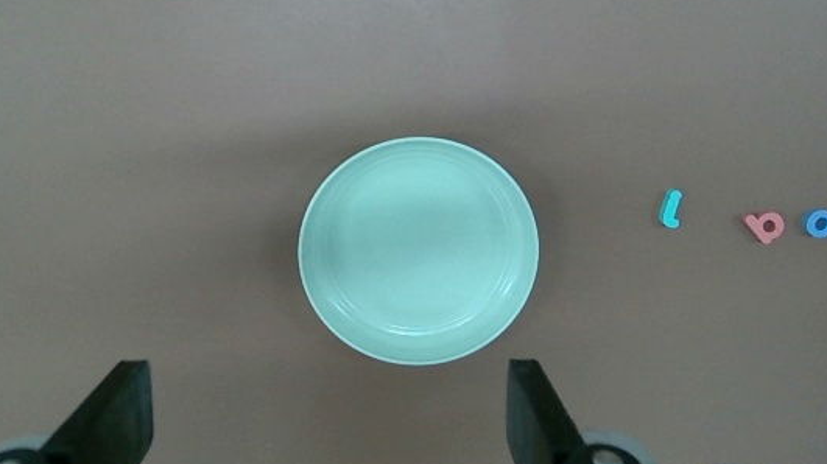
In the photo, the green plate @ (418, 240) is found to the right of the gripper.
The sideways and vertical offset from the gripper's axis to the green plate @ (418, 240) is 5.1 cm right and 4.9 cm down.
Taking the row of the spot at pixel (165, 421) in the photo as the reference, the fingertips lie above it.
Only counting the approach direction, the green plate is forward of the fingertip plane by 34.7 cm.
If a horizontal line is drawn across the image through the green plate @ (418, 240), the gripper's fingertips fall below it.
